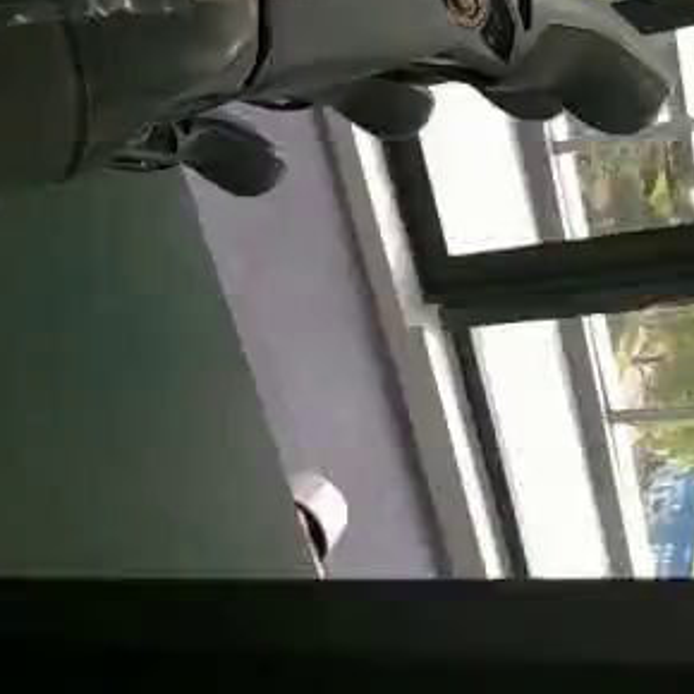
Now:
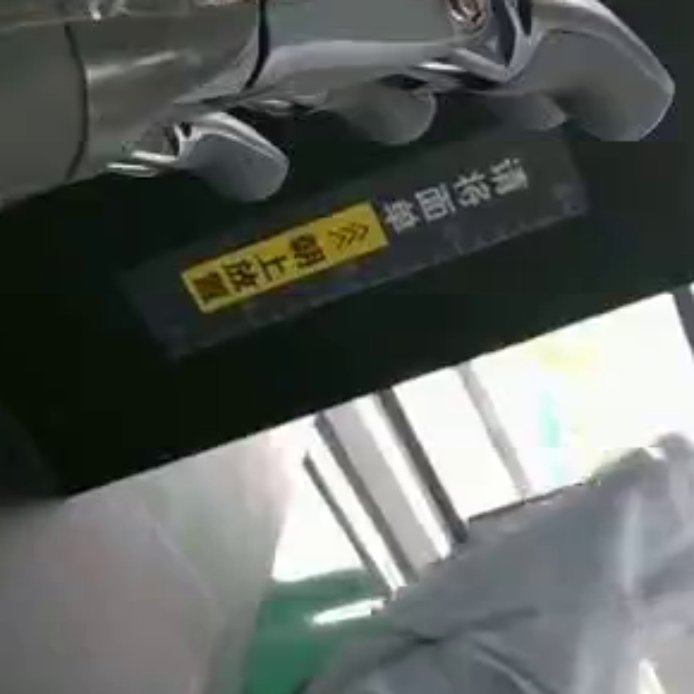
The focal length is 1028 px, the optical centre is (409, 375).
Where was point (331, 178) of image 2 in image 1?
out of view
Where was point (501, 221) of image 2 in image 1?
out of view
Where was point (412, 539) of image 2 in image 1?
hidden
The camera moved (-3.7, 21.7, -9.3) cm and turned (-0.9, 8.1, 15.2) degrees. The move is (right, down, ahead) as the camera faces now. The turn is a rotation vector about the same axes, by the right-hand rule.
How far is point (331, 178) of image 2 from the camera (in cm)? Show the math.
In image 1: out of view, so can't triangulate
Depth by eye ≈ 41.6 cm
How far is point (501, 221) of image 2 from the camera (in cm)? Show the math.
In image 1: out of view, so can't triangulate
Depth by eye ≈ 42.0 cm
